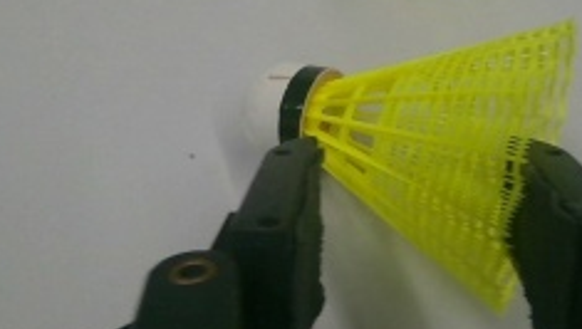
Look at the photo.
Out of point <360, 95> and point <16, 154>, closest to the camera is point <360, 95>.
Along the camera's viewing axis, point <63, 265> is 14.5 cm out.
The vector from point <137, 45> to point <63, 265> has a length of 7.2 cm.
The depth at point <137, 45> is 17.7 cm.
The nearer to the camera, of point <281, 112> and point <18, 139>, is point <281, 112>.
Point <58, 211> appears at a camera distance of 15.2 cm.
